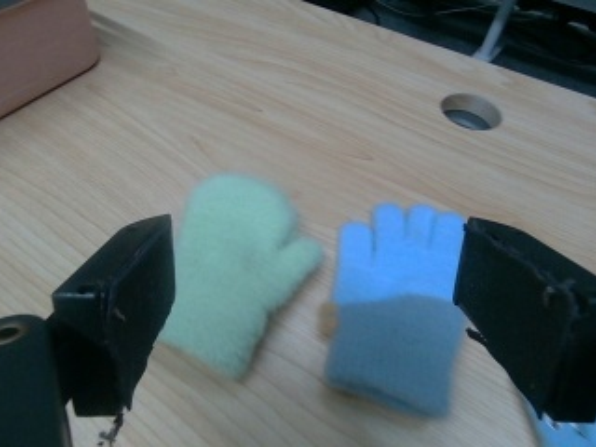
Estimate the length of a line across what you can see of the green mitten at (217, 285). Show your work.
True span ≈ 10.2 cm
Endpoints: (176, 347), (279, 192)
Span in pixels = √((279 − 176)² + (347 − 192)²) = 186 px
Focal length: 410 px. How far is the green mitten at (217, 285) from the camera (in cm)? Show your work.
Distance from the camera = focal length × true span / span in pixels = 410 × 10.2 / 186 = 22.5 cm
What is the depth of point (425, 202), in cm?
27.3
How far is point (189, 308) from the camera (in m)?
0.201
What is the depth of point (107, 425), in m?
0.185
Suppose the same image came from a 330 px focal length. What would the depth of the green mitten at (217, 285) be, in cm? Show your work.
Distance from the camera = focal length × true span / span in pixels = 330 × 10.2 / 186 = 18.1 cm
